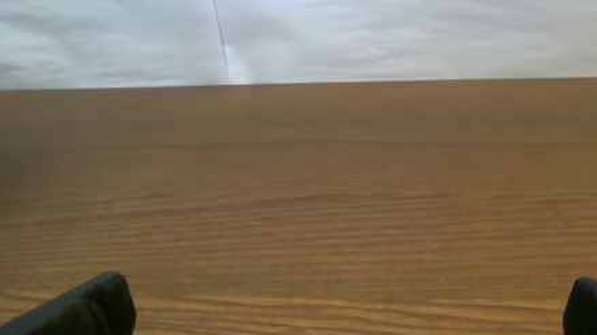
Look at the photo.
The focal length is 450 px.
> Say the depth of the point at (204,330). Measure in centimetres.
30.7
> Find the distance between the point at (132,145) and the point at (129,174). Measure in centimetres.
6.3
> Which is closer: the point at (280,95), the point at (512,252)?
point at (512,252)
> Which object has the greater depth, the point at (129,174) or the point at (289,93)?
point at (289,93)
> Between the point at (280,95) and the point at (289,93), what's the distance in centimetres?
1.3
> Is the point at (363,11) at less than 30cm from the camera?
no
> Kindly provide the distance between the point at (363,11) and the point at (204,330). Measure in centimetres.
43.1
